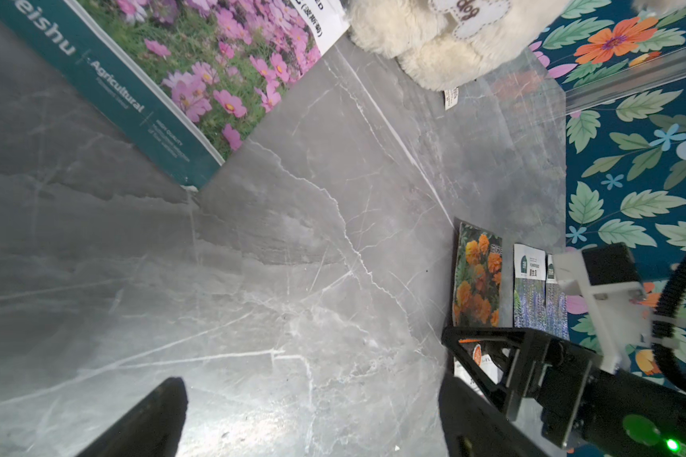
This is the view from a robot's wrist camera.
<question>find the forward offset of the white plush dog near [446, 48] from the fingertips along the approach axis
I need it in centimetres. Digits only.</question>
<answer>19.2</answer>
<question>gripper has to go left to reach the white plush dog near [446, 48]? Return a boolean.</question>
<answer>False</answer>
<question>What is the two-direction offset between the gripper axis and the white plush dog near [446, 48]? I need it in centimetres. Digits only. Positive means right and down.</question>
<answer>10.2, -12.0</answer>
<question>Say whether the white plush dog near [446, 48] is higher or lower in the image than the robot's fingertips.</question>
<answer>Higher</answer>
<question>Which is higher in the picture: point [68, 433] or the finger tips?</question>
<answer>The finger tips</answer>
